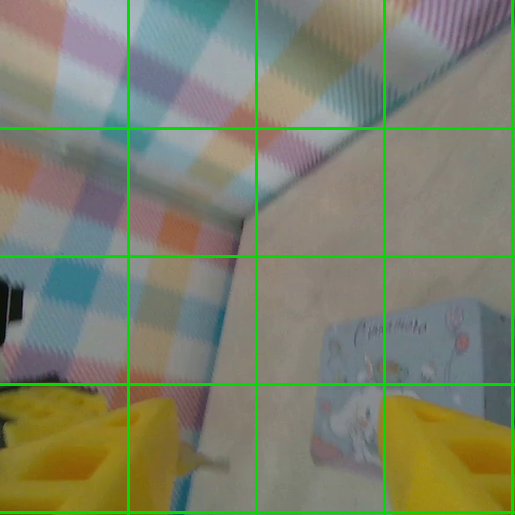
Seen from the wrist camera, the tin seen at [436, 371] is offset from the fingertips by 12 cm to the right.
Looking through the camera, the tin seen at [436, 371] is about 30 cm away.
